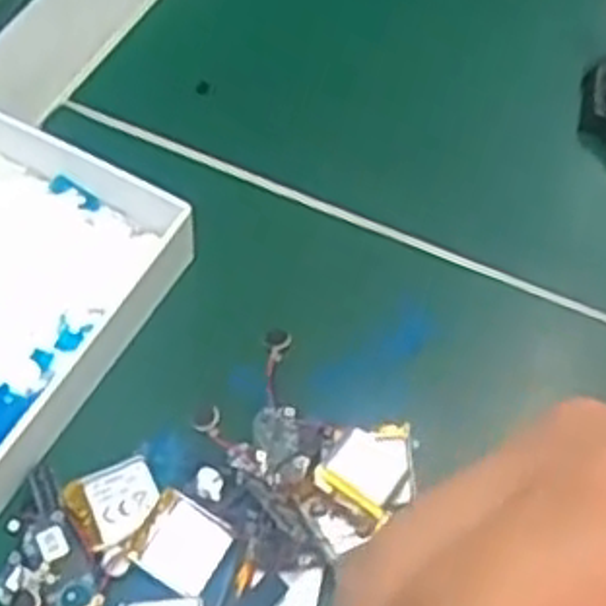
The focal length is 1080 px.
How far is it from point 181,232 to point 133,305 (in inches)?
1.06

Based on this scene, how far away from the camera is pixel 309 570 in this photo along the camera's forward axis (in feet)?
0.94

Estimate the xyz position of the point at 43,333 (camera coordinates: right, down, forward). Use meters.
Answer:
(-0.076, 0.009, 0.323)

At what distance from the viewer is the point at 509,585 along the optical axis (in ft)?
0.53

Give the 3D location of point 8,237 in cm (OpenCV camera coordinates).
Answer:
(-9.0, -2.0, 33.7)

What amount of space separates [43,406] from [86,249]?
0.05 metres

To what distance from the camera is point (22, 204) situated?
345 mm

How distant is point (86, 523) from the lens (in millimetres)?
295

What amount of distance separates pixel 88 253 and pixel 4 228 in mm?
27

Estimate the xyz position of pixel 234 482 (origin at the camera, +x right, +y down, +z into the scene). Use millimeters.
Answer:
(-18, 48, 294)

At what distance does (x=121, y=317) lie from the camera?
1.085 ft

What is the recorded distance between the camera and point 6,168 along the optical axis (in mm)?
354

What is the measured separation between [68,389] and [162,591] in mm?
66

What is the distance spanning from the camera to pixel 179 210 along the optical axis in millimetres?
329

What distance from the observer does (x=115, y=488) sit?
0.981ft

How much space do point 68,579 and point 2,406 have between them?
0.188ft

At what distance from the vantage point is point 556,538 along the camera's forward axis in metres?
0.16

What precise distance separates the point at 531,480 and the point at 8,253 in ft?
0.68
